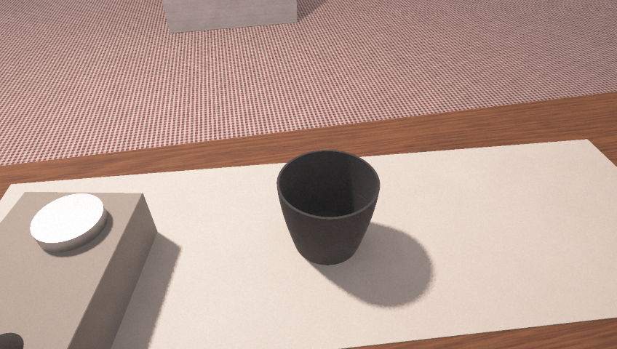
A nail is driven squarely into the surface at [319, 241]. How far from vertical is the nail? ~81°
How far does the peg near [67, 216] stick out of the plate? ~1.1 centimeters
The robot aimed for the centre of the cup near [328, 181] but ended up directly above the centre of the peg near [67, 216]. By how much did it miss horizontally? ~19.7 centimeters
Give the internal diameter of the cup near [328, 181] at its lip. ~7.6 centimeters
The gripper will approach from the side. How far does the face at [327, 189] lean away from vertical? ~11°
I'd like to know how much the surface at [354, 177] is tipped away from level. ~82°
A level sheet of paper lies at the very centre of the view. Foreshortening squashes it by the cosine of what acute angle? ~49°
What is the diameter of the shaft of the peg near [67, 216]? ~5.0 centimeters
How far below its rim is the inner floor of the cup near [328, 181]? ~6.3 centimeters
